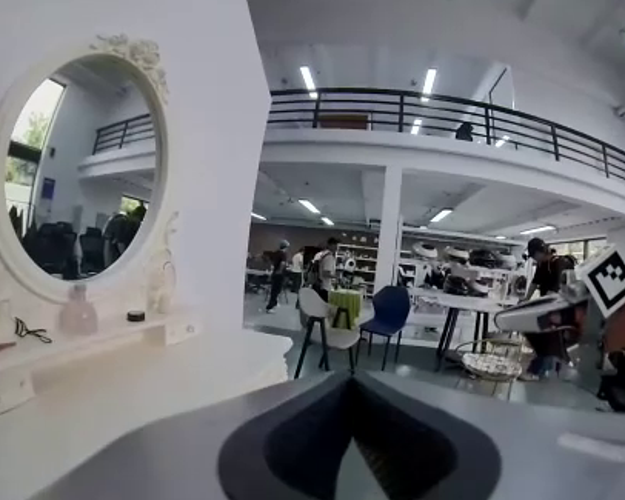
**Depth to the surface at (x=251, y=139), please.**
1223mm.

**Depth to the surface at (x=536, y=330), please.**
218mm.

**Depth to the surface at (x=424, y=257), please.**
2883mm.

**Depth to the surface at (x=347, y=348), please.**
1655mm.

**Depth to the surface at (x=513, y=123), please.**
2613mm.

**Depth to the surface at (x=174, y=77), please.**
616mm.

